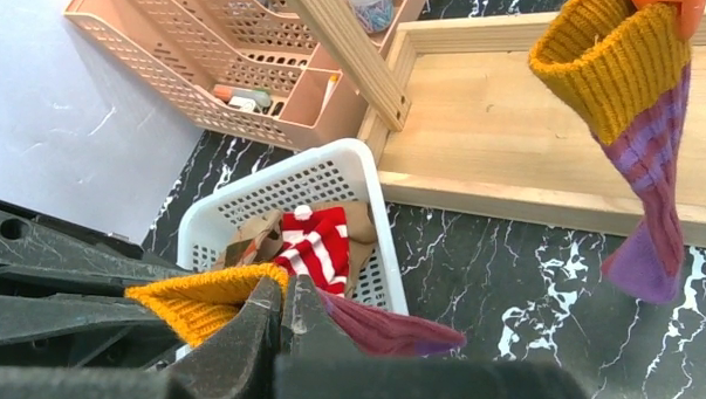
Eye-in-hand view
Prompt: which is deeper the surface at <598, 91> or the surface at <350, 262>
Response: surface at <350, 262>

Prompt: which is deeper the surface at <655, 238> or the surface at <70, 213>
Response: surface at <70, 213>

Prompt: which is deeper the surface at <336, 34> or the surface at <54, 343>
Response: surface at <336, 34>

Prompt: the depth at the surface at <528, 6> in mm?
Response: 689

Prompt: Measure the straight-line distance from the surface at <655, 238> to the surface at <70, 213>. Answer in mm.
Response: 734

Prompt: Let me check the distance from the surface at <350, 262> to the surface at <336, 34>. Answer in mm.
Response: 251

